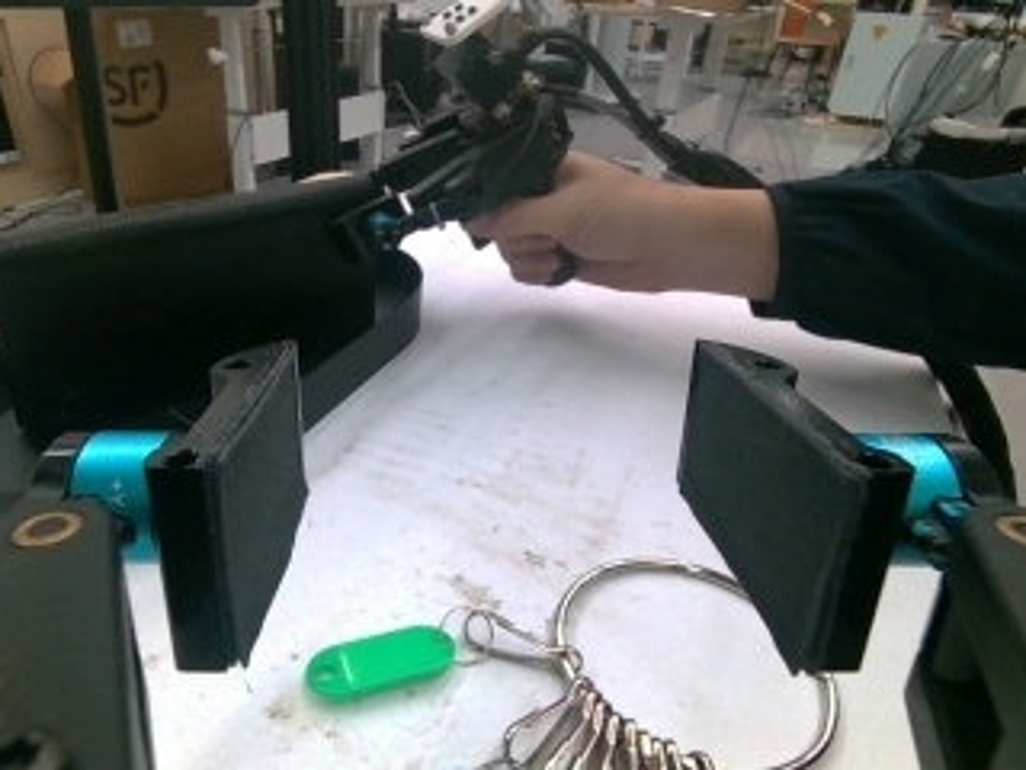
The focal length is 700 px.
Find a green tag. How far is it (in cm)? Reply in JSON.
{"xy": [383, 662], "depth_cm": 21.9}
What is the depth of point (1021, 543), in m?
0.063
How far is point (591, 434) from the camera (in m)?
0.339
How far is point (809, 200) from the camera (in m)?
0.380
